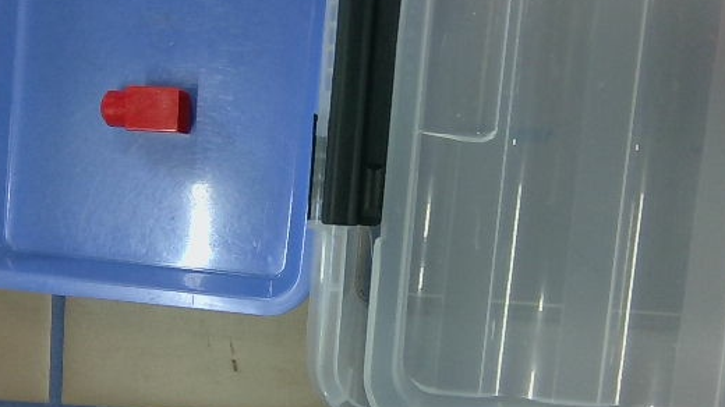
the red block at 149,110 physical width: 3 centimetres.
the red block at 149,110 real-world length: 6 centimetres.
